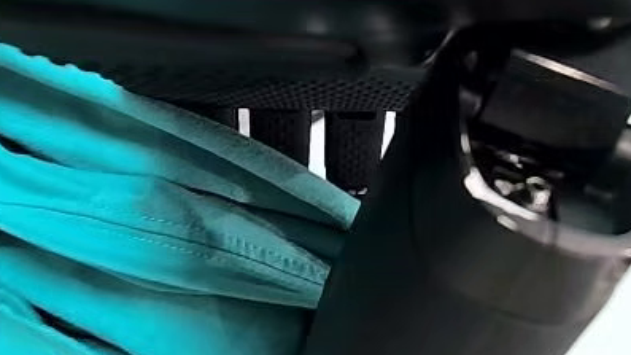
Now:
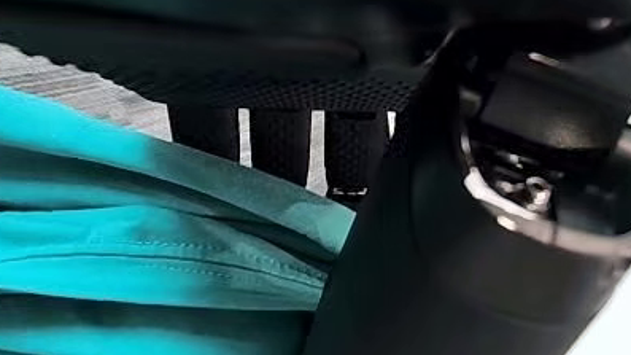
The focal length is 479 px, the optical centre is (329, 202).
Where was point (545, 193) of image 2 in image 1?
on the gripper
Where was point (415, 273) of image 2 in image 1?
on the gripper
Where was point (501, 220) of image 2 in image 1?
on the gripper
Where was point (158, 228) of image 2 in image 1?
moved
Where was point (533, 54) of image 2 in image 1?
on the gripper
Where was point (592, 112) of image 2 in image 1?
on the gripper
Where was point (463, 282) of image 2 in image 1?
on the gripper
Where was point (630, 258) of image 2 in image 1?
on the gripper
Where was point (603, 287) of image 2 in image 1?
on the gripper
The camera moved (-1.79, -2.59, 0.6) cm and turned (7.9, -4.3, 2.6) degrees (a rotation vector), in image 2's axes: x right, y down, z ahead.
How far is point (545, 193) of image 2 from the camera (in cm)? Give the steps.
In image 1: it moves with the camera, so can't triangulate
Estimated depth ≈ 6.7 cm
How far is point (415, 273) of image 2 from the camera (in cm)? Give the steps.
In image 1: it moves with the camera, so can't triangulate
Estimated depth ≈ 7.0 cm
